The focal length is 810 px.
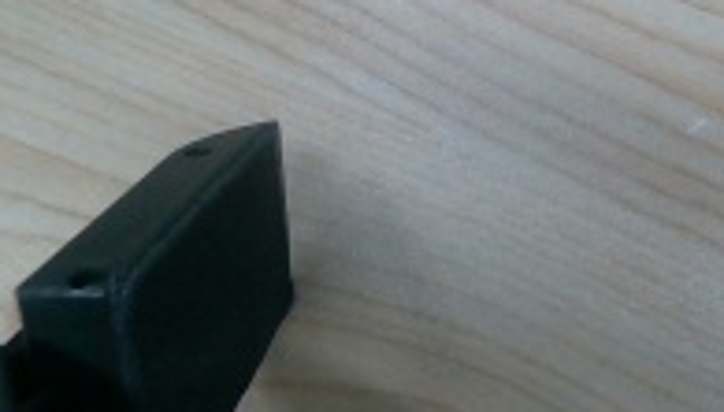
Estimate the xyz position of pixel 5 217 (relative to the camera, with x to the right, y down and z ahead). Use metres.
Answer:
(-0.049, 0.001, 0.124)

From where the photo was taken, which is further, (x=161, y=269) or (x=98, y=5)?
(x=98, y=5)

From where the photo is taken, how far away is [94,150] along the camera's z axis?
0.126 m

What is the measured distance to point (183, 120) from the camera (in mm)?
125

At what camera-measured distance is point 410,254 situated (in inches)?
4.35

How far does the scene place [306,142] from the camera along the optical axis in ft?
0.392

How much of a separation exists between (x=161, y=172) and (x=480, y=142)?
0.154ft

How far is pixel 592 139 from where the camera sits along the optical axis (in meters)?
0.111

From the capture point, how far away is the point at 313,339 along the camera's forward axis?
109 millimetres

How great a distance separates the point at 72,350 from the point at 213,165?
0.023m

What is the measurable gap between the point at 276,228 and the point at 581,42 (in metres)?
0.055

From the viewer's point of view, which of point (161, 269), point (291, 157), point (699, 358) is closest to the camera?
point (161, 269)

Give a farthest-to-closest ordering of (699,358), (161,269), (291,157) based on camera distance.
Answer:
(291,157)
(699,358)
(161,269)

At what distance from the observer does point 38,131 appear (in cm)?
12.8

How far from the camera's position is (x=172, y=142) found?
0.124 meters

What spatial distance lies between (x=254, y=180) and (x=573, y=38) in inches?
2.25

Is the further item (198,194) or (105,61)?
(105,61)

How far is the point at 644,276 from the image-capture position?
0.103m

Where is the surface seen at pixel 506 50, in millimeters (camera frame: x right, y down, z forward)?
(22, -24, 119)

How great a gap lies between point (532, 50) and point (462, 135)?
18 mm

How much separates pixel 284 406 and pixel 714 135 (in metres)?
0.068

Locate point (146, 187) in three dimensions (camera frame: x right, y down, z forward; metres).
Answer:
(-0.020, -0.002, 0.082)
